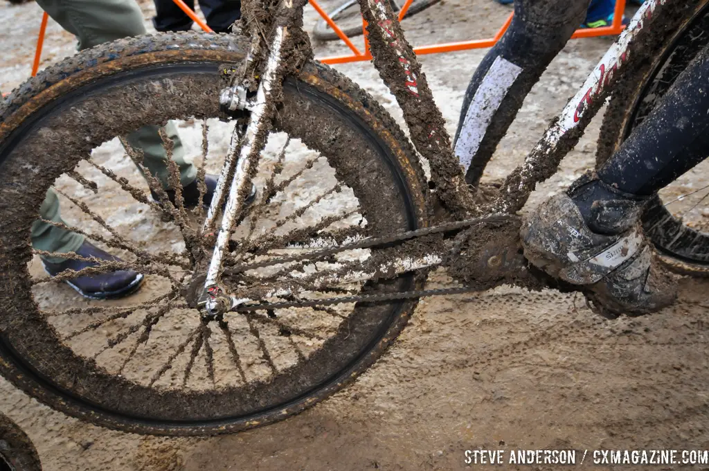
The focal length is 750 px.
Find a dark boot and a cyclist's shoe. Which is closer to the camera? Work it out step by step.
Dark boot: at (96, 281), depth: about 165.6 cm
Cyclist's shoe: at (599, 249), depth: about 116.3 cm
Comparison: 116.3 < 165.6
Answer: cyclist's shoe
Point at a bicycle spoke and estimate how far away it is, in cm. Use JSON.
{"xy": [119, 244], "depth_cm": 125.3}
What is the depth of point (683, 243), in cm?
146.7
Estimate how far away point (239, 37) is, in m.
1.063
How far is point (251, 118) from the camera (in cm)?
105.6
